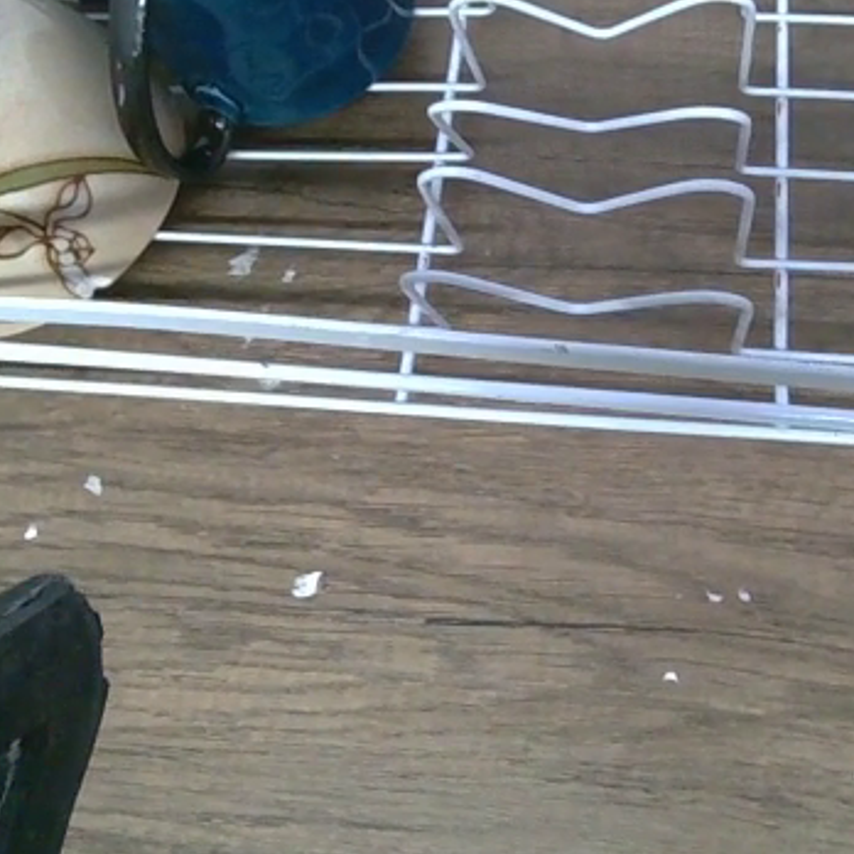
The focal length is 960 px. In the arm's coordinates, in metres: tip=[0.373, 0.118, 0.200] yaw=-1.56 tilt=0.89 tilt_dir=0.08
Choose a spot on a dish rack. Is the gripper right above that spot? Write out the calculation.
Dish rack: pixel (651, 354)
Spot straight below the gripper: (601, 715)
Offset right in the image: about 0.015 m
Offset up in the image: about 0.058 m
Image right, in the arm's axes = (cos(yaw), sin(yaw)) = (cos(-1.56), sin(-1.56)) = (0.011, -1.000)
Image up, in the arm's axes = (-sin(yaw), cos(yaw)) = (1.000, 0.011)
Move = offset right * image right + offset up * image up = 0.015 * (0.011, -1.000) + 0.058 * (1.000, 0.011) = (0.058, -0.014) m
Target = tip + move = (0.373, 0.118) + (0.058, -0.014) = (0.431, 0.104) m
Distance to move = sqrt(0.058^2 + (-0.014)^2) = 0.060 m
Lined up (within 0.02 m)? 0.060 >= 0.02, so no
